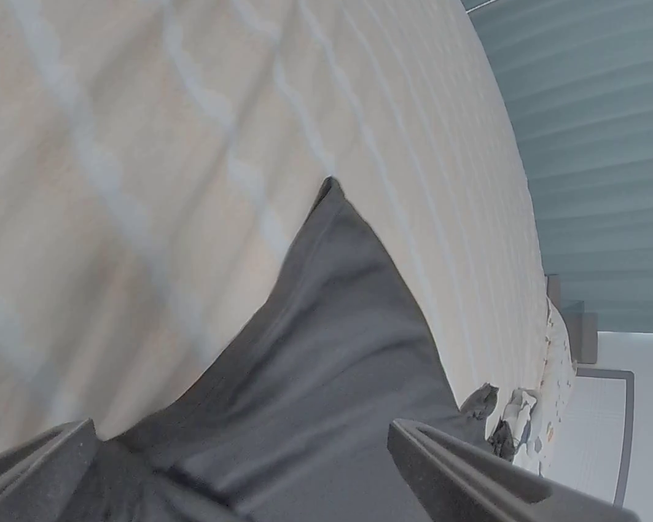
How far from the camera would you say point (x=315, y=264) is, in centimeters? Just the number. 21.9
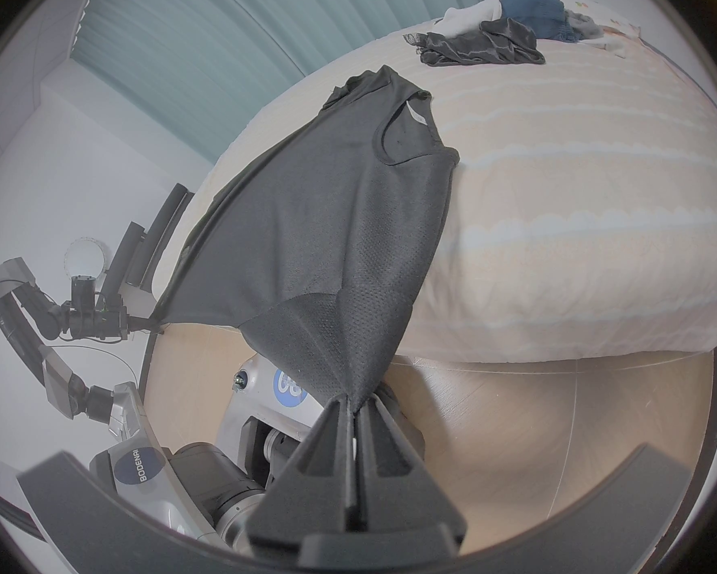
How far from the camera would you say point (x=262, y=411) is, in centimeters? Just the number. 36.9
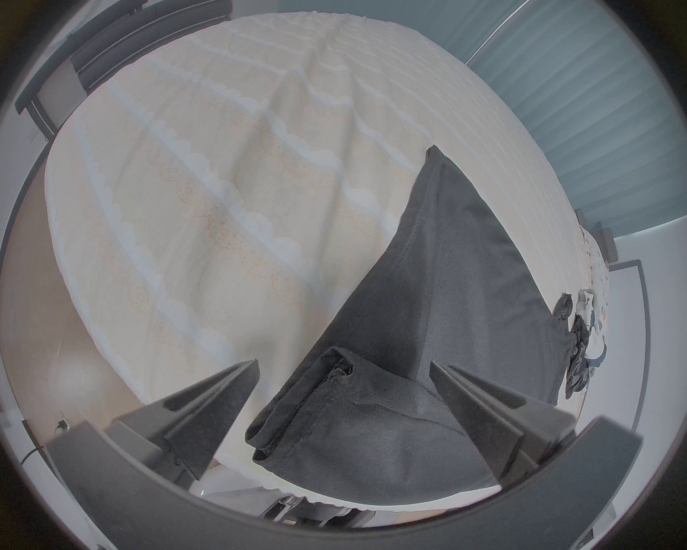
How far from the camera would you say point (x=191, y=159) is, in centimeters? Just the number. 10.7
